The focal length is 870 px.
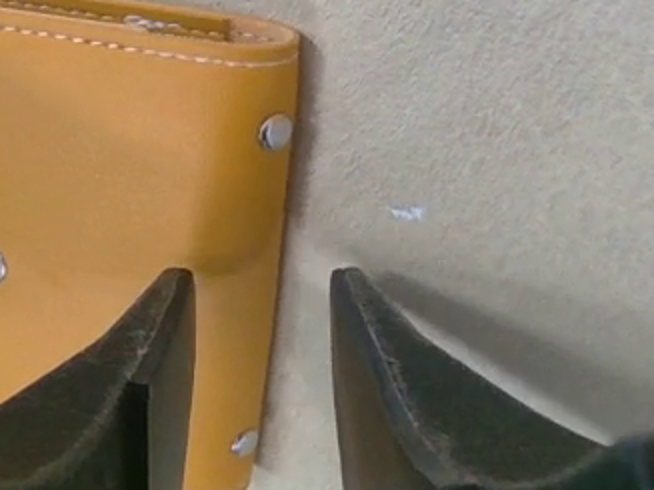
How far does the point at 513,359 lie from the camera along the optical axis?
146 millimetres

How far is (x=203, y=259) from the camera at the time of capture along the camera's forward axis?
0.153 meters

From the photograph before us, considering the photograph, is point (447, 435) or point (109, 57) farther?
point (109, 57)

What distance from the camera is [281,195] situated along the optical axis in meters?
0.153

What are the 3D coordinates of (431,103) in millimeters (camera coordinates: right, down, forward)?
(16, -22, 135)

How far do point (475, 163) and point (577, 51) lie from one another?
0.024 metres

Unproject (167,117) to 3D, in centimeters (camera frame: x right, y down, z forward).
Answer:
(-2.6, -2.1, 13.8)

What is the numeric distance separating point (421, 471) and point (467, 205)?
0.251ft

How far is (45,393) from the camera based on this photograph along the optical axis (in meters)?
0.090

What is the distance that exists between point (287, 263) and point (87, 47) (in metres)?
0.056

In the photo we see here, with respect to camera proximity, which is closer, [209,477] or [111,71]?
[111,71]

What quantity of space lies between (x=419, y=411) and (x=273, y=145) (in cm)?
6.8

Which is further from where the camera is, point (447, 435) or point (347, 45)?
point (347, 45)

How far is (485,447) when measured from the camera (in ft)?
0.251

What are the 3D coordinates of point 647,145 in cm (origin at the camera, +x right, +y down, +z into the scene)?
(4.3, -1.3, 11.8)

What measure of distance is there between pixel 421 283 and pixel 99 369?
68 millimetres

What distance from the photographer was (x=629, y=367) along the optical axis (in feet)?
0.439

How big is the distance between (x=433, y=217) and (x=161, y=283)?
4.5cm

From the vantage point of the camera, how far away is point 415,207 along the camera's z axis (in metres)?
0.144

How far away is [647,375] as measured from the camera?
0.132 meters

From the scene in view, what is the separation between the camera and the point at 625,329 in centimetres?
13.2

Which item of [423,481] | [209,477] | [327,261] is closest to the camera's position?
[423,481]

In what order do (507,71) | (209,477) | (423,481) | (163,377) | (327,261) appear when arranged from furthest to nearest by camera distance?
1. (209,477)
2. (327,261)
3. (507,71)
4. (163,377)
5. (423,481)
